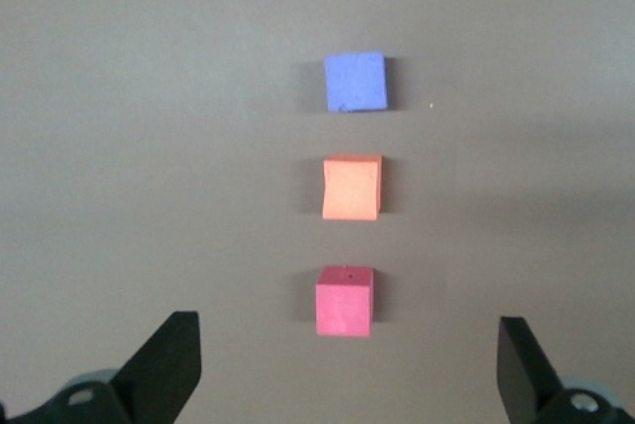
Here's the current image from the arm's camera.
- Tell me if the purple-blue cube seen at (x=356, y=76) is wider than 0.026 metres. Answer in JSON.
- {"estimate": true}
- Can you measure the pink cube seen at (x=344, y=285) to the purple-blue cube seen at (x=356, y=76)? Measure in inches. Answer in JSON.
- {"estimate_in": 9}
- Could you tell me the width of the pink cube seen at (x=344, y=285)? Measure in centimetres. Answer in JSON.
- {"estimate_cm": 6}
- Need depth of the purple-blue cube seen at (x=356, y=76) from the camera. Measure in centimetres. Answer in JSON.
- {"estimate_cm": 53}
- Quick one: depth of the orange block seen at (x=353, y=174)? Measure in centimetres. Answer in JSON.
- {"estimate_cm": 54}
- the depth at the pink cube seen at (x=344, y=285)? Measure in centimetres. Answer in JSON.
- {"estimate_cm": 56}
